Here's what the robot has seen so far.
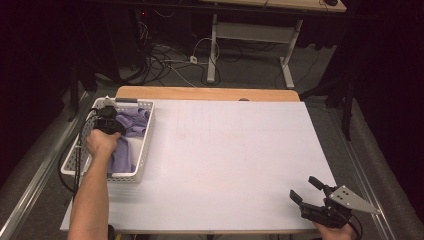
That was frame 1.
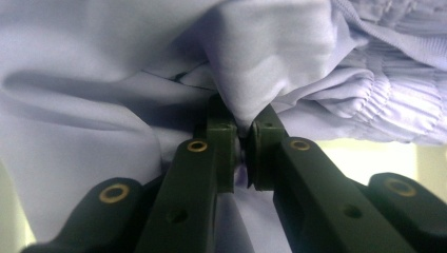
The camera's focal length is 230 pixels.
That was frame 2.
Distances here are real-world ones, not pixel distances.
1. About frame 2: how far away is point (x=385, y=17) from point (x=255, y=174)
Approximately 9.8 cm
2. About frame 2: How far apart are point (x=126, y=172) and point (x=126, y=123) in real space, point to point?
Approximately 2.2 cm
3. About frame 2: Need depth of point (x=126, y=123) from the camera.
Approximately 9.7 cm
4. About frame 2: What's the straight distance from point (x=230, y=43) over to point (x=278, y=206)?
Approximately 5.8 cm
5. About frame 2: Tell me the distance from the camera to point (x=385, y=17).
Approximately 10.7 cm
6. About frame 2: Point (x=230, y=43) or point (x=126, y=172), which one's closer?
Point (x=230, y=43)
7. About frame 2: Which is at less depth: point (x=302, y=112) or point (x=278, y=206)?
Point (x=278, y=206)
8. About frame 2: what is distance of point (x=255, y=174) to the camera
Approximately 8.4 cm
